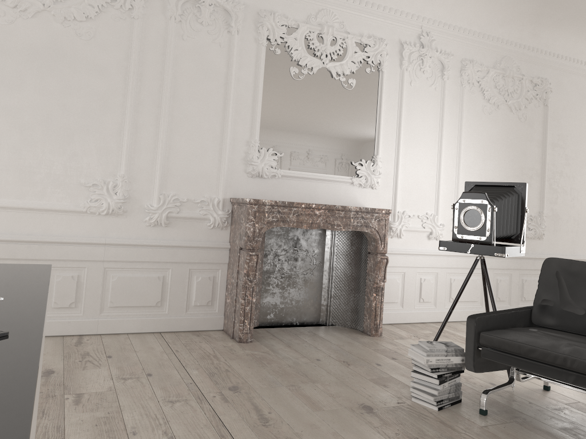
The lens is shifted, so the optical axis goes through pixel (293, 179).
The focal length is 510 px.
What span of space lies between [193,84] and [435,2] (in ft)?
9.84

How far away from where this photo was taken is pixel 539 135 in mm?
6545

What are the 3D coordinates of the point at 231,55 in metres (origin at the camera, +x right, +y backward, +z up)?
(-0.59, -4.81, 1.18)

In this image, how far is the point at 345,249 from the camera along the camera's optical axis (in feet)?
17.3

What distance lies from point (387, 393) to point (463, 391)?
0.58m

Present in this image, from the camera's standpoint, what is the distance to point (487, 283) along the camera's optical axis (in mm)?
3902

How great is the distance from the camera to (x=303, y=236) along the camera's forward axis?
5.23 m

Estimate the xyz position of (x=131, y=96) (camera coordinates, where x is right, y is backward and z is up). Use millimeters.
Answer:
(-1410, -4412, 723)

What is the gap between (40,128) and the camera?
414 centimetres

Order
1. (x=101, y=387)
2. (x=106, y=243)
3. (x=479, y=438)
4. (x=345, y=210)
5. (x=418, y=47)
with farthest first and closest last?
1. (x=418, y=47)
2. (x=345, y=210)
3. (x=106, y=243)
4. (x=101, y=387)
5. (x=479, y=438)

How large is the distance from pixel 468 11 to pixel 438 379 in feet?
14.6

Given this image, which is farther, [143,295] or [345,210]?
[345,210]

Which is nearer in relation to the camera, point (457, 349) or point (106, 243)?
point (457, 349)

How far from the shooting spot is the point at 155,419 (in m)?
2.72

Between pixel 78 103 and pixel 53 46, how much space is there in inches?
19.7

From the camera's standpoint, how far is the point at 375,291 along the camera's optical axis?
4929 mm

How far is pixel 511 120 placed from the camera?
635 cm

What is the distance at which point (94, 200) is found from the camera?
14.0 feet

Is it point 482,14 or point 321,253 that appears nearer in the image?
point 321,253

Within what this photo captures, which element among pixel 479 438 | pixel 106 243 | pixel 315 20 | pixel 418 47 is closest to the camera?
pixel 479 438

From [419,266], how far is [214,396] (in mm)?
3216

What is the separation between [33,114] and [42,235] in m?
0.99

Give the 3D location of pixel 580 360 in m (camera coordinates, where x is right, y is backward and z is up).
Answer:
(1.52, -2.68, -0.96)
